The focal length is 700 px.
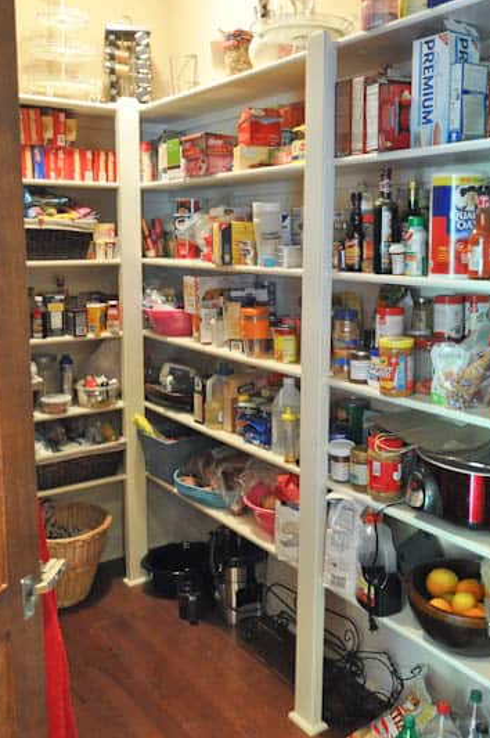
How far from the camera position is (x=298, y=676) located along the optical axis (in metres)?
2.37

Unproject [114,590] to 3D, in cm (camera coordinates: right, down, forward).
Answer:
(-60, 101, 327)

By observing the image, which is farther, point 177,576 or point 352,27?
point 177,576

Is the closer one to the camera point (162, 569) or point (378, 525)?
point (378, 525)

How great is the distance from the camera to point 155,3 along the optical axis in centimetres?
329

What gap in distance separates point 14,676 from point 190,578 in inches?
76.5

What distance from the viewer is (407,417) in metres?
2.16

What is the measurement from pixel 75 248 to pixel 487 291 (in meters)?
1.85

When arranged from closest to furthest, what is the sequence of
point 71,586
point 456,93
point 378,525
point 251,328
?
point 456,93, point 378,525, point 251,328, point 71,586

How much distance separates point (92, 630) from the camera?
292cm

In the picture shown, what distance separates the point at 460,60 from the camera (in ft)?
5.46

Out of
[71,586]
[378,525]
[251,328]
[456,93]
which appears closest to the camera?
[456,93]

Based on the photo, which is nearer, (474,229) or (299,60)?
(474,229)

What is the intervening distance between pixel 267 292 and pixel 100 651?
5.03 feet

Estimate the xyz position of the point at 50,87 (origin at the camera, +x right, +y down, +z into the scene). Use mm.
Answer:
(-813, -1176, 2911)

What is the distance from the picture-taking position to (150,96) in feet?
10.3

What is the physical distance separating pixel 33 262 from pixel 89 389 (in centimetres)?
62

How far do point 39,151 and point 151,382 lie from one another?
1.13 metres

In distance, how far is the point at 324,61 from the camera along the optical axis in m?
1.96

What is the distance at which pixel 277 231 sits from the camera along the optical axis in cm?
239

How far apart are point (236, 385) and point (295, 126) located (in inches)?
38.3

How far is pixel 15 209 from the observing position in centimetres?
111

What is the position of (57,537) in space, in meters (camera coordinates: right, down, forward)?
(-0.82, 0.74, 3.12)
